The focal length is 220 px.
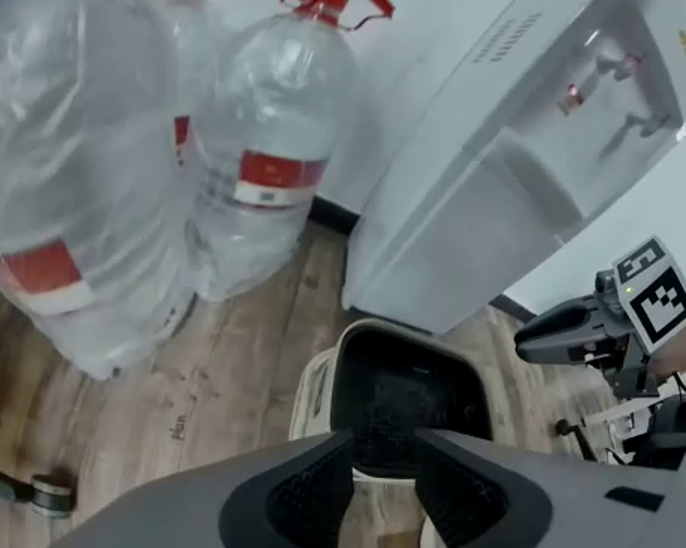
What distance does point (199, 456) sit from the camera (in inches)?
9.30

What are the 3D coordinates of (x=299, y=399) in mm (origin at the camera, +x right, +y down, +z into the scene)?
(-78, 203, 336)

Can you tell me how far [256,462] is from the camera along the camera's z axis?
5.7 cm

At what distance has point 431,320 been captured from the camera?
51.3 centimetres

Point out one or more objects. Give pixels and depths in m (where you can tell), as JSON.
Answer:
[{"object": "container", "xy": [308, 405]}, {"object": "dispenser", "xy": [534, 144], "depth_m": 0.229}]

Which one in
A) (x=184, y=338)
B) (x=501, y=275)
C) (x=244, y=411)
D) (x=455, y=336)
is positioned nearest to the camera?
(x=244, y=411)

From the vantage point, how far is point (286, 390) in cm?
34.7

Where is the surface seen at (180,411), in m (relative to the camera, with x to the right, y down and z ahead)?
(-0.253, 0.189, 0.268)

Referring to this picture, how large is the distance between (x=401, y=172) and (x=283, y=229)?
263 millimetres

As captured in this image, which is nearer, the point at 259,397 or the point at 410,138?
the point at 259,397

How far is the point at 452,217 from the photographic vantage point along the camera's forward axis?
0.319m

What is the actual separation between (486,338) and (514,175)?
625mm

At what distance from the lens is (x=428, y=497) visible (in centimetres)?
6.1

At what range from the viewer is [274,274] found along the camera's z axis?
19.58 inches

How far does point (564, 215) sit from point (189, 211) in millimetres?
628

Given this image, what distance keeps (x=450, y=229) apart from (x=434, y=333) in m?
0.350

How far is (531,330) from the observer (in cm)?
21.1

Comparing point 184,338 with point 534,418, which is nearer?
point 184,338
